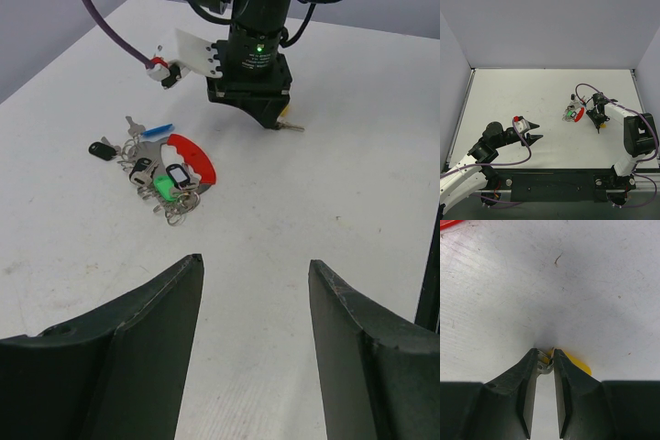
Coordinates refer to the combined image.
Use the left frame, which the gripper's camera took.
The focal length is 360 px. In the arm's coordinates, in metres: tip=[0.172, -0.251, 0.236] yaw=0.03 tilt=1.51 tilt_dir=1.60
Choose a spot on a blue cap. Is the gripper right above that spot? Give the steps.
Blue cap: pixel (160, 129)
Going straight down, the gripper lands at: (277, 383)
Error right in the picture ≈ -0.168 m
Error up in the picture ≈ 0.345 m
Picture right, in the arm's axes = (cos(yaw), sin(yaw)) = (cos(0.03), sin(0.03)) = (1.000, 0.030)
Picture up, in the arm's axes = (-sin(yaw), cos(yaw)) = (-0.030, 1.000)
Move = error right · picture right + error up · picture up = -0.168 · (1.000, 0.030) + 0.345 · (-0.030, 1.000) = (-0.178, 0.340) m
New position = tip + move = (0.172, -0.251) + (-0.178, 0.340) = (-0.006, 0.089) m
Distance to move = √((-0.178)² + 0.340²) = 0.384 m
Lined up (within 0.02 m)? 0.384 ≥ 0.02, so no
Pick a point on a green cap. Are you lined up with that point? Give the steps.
Green cap: pixel (164, 188)
Going straight down, the gripper lands at: (277, 383)
Error right in the picture ≈ -0.142 m
Error up in the picture ≈ 0.231 m
Picture right, in the arm's axes = (cos(yaw), sin(yaw)) = (cos(0.03), sin(0.03)) = (1.000, 0.030)
Picture up, in the arm's axes = (-sin(yaw), cos(yaw)) = (-0.030, 1.000)
Move = error right · picture right + error up · picture up = -0.142 · (1.000, 0.030) + 0.231 · (-0.030, 1.000) = (-0.149, 0.227) m
New position = tip + move = (0.172, -0.251) + (-0.149, 0.227) = (0.023, -0.024) m
Distance to move = √((-0.149)² + 0.227²) = 0.272 m
Lined up (within 0.02 m)? 0.272 ≥ 0.02, so no
